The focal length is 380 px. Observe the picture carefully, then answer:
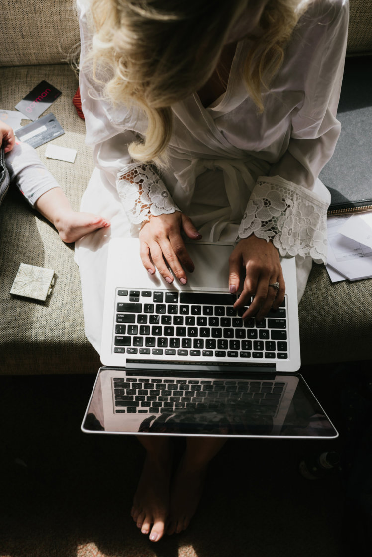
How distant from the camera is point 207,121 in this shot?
80 cm

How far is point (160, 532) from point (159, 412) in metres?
0.59

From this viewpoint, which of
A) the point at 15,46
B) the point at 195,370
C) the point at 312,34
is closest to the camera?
the point at 312,34

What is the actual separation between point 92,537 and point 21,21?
159cm

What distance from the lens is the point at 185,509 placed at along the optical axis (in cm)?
112

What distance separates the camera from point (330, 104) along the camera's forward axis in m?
0.84

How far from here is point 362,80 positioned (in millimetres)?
1305

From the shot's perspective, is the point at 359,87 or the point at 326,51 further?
the point at 359,87

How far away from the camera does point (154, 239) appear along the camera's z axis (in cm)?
90

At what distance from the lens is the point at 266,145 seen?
2.87 feet

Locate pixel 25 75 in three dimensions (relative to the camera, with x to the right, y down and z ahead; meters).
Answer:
(-0.55, -0.69, 1.30)

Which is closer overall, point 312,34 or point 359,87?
point 312,34

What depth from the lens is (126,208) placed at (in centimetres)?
94

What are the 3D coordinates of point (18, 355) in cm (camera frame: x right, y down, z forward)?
(-43, 20, 99)

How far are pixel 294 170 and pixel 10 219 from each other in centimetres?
77

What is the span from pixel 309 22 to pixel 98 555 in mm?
1403

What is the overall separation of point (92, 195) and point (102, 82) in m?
0.38

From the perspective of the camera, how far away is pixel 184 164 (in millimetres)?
951

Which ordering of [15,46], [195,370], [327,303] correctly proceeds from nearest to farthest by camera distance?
[195,370] < [327,303] < [15,46]

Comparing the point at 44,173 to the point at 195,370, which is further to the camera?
the point at 44,173

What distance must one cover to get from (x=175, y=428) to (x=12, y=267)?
0.62m

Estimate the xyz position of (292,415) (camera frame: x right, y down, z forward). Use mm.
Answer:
(204, 262, 732)

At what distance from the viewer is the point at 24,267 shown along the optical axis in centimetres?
101
